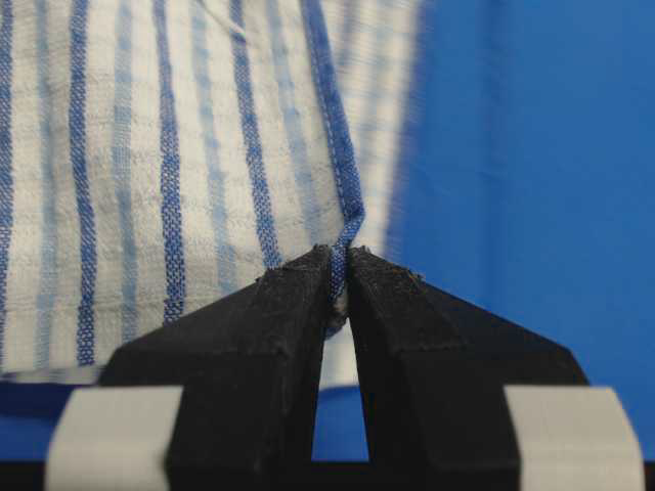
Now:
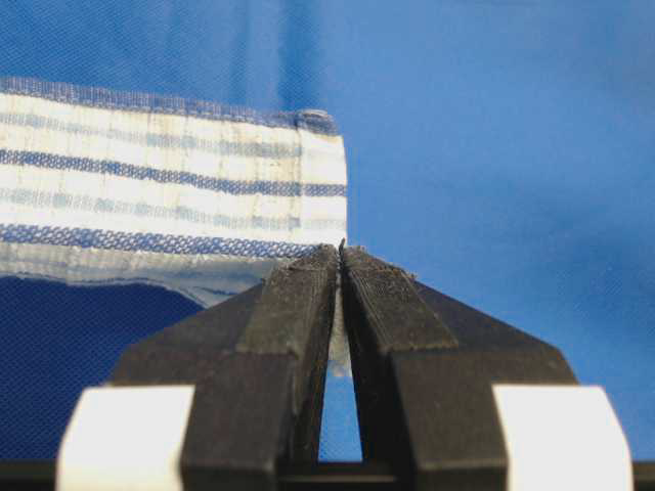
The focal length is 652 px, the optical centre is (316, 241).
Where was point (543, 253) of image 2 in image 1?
out of view
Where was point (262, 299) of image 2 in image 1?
on the gripper
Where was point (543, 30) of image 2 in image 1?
out of view
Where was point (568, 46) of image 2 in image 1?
out of view
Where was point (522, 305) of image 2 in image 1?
out of view
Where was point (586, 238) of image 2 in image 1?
out of view
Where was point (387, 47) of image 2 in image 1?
out of view
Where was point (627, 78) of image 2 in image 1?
out of view
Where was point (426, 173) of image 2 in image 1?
out of view
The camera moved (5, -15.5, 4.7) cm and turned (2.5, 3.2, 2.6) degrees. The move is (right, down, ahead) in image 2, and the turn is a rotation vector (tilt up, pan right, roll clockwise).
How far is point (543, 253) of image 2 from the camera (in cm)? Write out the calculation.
Same point in image 1: out of view, so can't triangulate
Depth ≈ 26.2 cm
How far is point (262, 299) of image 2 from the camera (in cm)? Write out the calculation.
Same point in image 1: it moves with the camera, so can't triangulate
Depth ≈ 10.7 cm
